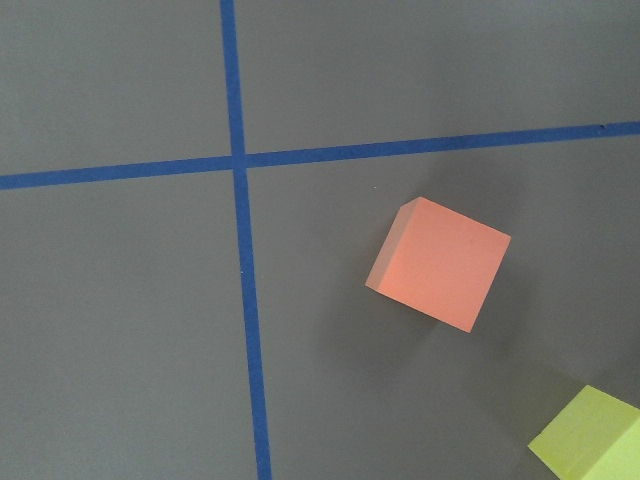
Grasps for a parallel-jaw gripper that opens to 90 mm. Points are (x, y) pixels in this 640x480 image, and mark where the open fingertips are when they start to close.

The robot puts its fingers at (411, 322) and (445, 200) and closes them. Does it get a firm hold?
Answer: Yes

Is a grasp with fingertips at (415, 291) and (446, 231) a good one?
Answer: No

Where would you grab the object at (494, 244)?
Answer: [[393, 314], [467, 208]]

